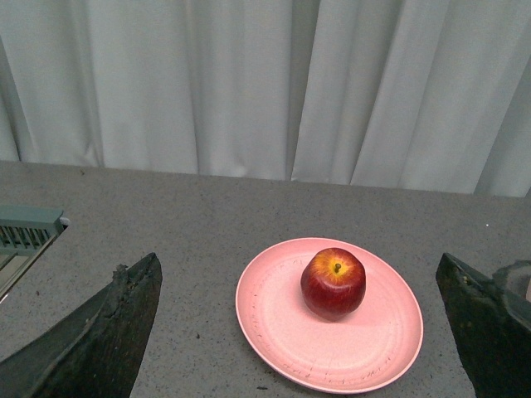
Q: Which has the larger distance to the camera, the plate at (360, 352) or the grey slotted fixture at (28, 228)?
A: It would be the grey slotted fixture.
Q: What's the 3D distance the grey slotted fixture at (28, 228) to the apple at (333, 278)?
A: roughly 53.1 centimetres
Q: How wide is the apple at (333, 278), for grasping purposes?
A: About 8.3 centimetres, judging by the image.
